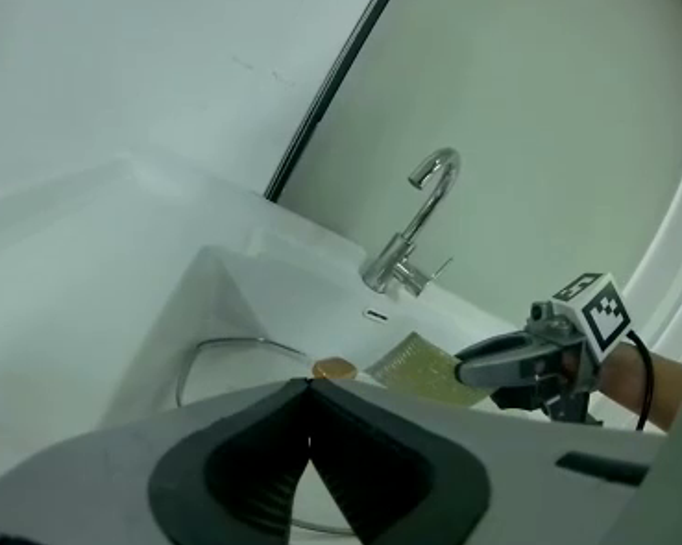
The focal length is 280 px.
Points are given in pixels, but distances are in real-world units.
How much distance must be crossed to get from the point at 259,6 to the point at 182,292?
0.453m

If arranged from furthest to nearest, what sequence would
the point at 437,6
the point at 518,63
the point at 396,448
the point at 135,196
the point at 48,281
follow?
the point at 518,63 > the point at 437,6 > the point at 135,196 > the point at 48,281 > the point at 396,448

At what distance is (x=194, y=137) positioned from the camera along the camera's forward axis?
1.307ft

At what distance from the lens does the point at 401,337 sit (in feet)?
1.694

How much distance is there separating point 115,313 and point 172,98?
38.6 cm

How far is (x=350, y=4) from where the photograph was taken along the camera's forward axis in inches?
13.26

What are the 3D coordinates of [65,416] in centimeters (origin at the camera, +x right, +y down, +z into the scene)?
(-15.1, 8.8, 10.6)

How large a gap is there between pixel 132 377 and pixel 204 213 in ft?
1.007

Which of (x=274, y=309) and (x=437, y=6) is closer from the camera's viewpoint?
(x=274, y=309)

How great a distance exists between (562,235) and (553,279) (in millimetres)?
160

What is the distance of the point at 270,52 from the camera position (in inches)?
14.04

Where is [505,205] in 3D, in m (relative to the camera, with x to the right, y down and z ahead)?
(0.460, -0.175, 0.721)

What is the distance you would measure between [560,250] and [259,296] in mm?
958

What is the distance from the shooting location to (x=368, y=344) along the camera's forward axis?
50.0 cm

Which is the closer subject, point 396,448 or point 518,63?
point 396,448

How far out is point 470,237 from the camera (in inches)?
29.28

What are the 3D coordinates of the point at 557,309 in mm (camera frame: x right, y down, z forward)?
(245, 46, 284)

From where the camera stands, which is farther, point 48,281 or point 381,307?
point 381,307

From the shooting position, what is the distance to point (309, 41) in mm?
357

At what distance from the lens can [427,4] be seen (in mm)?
472

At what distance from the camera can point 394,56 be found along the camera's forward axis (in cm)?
51.7

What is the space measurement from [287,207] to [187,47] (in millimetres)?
387

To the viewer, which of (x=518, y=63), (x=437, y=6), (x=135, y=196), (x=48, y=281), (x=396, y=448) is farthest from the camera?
(x=518, y=63)
